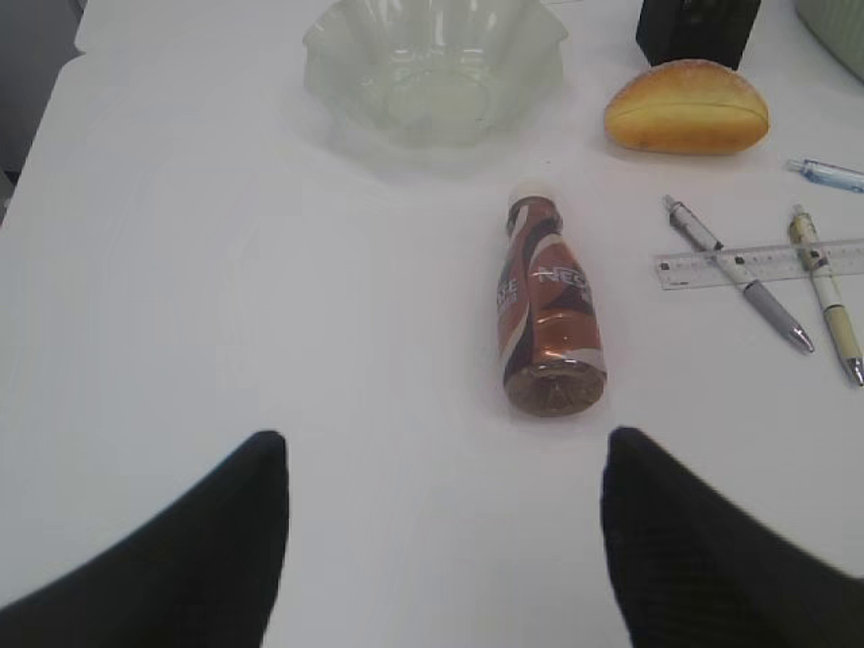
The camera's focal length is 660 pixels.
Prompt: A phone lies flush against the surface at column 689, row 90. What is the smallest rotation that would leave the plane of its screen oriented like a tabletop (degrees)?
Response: 28°

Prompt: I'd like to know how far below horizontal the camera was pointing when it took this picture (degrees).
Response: 53°

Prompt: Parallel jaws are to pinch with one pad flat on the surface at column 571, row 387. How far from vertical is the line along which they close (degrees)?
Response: 88°

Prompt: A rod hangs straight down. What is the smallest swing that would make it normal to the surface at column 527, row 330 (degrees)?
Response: 29°

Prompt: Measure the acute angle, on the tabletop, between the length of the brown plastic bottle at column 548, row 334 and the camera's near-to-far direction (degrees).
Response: 2°

